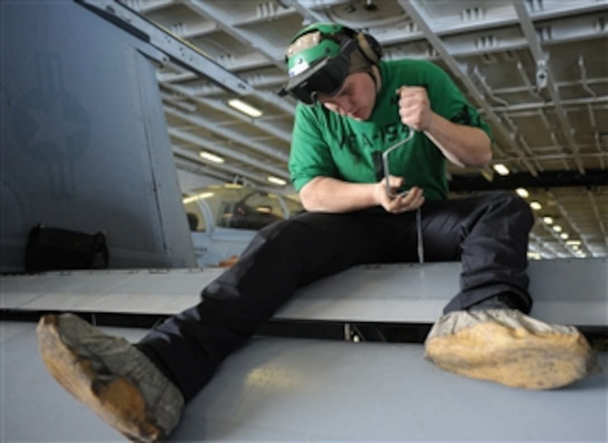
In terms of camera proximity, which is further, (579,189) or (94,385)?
(579,189)

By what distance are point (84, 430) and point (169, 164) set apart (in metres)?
2.28

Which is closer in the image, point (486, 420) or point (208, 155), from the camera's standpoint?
point (486, 420)

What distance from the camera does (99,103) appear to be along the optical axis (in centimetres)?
282

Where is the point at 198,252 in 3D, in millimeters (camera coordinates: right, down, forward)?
(-1153, 338, 5543)

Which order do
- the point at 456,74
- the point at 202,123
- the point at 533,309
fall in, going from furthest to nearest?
the point at 202,123, the point at 456,74, the point at 533,309

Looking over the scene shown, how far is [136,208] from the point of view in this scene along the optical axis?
2.88 m

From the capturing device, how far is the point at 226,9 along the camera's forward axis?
5305 millimetres

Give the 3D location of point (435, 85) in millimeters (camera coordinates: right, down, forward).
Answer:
(424, -437, 1641)

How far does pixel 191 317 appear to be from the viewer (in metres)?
1.24

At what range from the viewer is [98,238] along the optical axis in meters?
2.48

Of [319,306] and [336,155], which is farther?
[336,155]

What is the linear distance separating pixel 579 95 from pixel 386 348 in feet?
22.6

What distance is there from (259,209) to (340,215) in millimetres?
4655

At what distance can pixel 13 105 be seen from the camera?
241 centimetres

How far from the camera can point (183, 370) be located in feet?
3.70

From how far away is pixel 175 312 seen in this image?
57.6 inches

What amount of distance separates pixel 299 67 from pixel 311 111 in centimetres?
30

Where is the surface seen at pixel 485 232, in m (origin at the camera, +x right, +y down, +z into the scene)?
(0.46, 0.03, 1.28)

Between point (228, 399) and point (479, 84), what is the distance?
6413mm

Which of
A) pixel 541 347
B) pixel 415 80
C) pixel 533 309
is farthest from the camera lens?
pixel 415 80

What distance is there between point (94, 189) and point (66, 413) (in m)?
1.73

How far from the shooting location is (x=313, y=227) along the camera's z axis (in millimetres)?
1504
